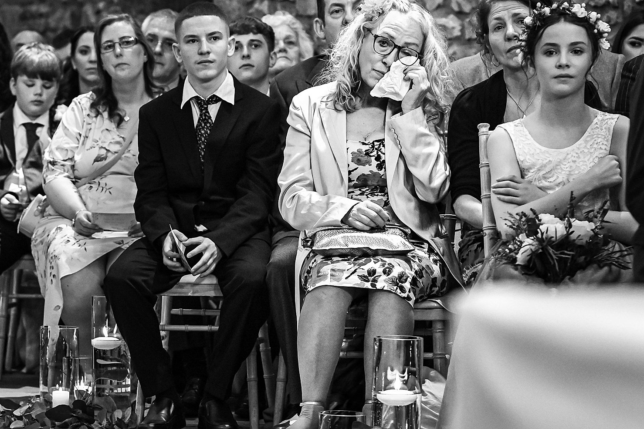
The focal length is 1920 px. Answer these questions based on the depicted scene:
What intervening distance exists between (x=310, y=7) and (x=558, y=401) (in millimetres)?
11830

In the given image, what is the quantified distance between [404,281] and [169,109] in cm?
214

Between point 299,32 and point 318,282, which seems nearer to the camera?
point 318,282

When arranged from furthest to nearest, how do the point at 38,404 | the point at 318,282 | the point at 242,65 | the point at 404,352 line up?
the point at 242,65
the point at 38,404
the point at 318,282
the point at 404,352

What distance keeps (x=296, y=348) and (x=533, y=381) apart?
18.8 ft

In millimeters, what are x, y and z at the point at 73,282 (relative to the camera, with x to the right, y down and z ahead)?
(-1061, 288, 8211)

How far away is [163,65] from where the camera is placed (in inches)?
403

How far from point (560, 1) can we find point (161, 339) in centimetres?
218

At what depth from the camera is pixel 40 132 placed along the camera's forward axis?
413 inches

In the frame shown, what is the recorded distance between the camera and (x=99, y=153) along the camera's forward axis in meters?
8.70

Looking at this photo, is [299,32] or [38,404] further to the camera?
[299,32]

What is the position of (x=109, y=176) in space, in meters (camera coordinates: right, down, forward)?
(-0.96, -0.17, 8.71)

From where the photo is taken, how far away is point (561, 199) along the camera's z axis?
6.04m

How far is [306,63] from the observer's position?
29.5 feet

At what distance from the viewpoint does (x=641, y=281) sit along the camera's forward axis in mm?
2186

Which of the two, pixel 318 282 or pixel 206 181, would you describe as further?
pixel 206 181

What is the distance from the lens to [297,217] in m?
6.86

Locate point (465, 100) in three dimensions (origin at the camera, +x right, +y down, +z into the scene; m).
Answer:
(0.55, -0.43, 7.31)

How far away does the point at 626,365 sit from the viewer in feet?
4.30

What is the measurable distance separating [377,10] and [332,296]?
1339mm

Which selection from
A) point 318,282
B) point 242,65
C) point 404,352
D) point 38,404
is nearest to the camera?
point 404,352

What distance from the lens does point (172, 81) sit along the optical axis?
10325mm

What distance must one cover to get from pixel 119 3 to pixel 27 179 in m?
5.32
